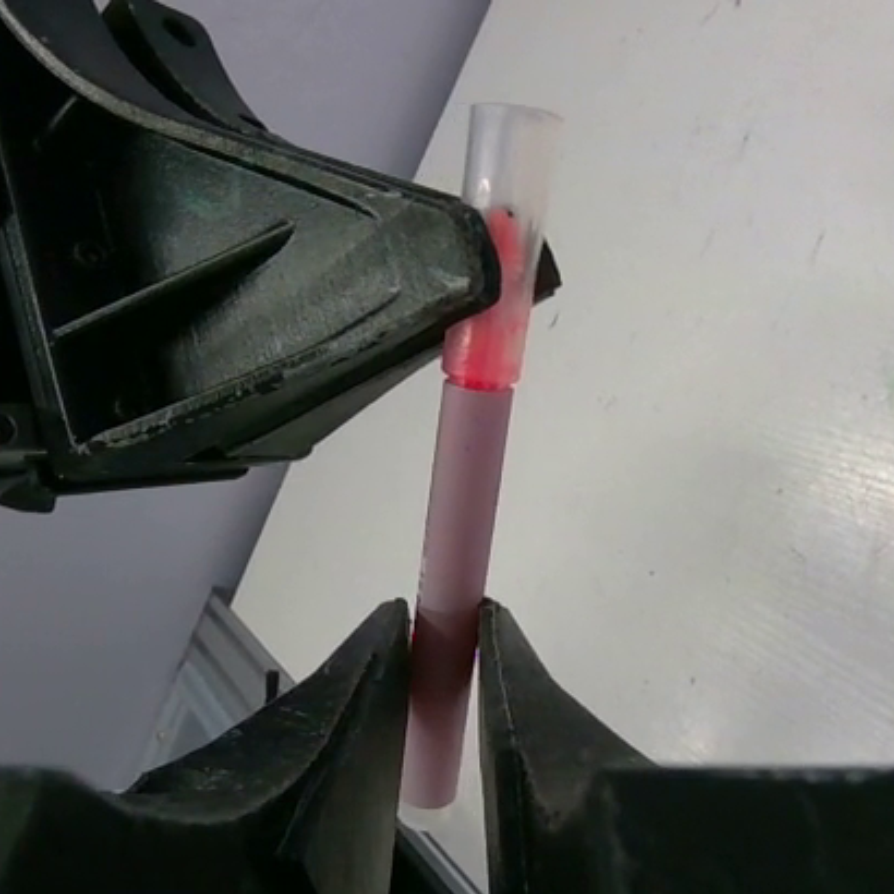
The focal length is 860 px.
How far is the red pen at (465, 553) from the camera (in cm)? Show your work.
Actual size ≈ 11.2 cm
Edge pixels: (436, 808), (517, 106)
Size in pixels = √((517 - 436)² + (808 - 106)²) = 707 px
Depth = focal length · actual size / size in pixels = 860 · 11.2 / 707 = 13.6 cm
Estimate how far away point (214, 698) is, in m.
0.704
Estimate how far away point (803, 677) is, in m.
0.374
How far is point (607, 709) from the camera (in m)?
0.442
